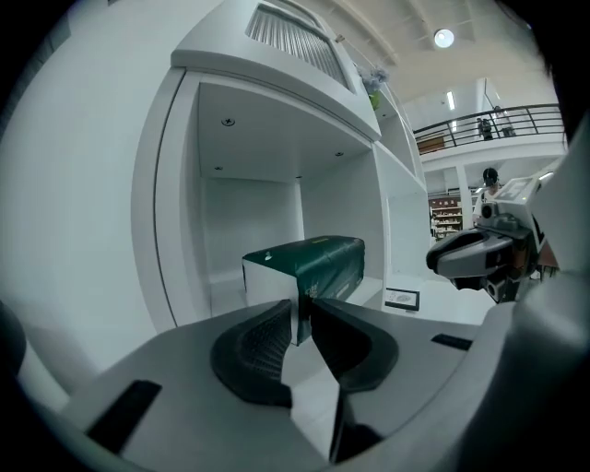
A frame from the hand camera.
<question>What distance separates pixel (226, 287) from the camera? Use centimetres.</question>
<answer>25.6</answer>
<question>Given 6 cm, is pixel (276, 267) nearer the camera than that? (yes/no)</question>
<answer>no</answer>
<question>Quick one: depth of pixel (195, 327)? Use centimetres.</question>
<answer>5.4</answer>
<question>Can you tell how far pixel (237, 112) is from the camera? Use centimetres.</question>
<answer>11.3</answer>
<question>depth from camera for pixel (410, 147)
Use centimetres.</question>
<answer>42.4</answer>
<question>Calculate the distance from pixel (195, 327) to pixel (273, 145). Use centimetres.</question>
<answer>22.8</answer>
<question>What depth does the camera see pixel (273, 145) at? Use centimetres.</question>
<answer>18.9</answer>
